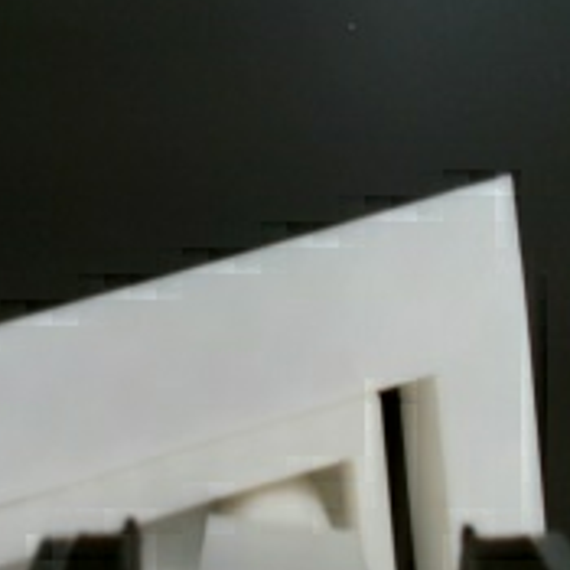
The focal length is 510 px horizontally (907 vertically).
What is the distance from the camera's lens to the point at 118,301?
0.335 feet

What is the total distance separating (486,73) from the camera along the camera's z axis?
0.136 m

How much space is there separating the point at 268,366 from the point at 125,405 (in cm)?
2.9

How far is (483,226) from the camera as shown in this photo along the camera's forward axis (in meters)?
0.109

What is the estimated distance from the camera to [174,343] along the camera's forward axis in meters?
0.103

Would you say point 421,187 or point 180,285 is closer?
point 180,285

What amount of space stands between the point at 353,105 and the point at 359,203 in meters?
0.014

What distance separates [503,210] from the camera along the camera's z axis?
0.110 meters

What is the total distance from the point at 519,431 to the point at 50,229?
0.373ft

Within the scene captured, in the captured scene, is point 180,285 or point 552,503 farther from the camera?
point 552,503

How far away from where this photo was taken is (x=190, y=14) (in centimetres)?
13.0

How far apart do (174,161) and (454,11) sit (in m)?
0.075

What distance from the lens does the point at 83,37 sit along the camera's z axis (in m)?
0.128

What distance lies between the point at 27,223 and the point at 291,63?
71 millimetres

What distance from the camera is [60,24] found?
0.128 m

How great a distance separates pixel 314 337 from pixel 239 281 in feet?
0.055

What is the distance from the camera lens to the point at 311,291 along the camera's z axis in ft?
0.347

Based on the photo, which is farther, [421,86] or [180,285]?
[421,86]

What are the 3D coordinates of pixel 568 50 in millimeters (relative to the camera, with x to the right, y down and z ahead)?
(74, -34, 138)

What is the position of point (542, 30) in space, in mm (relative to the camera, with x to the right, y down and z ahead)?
(67, -37, 137)

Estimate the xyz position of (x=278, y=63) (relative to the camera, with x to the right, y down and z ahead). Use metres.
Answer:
(-0.002, -0.032, 0.132)
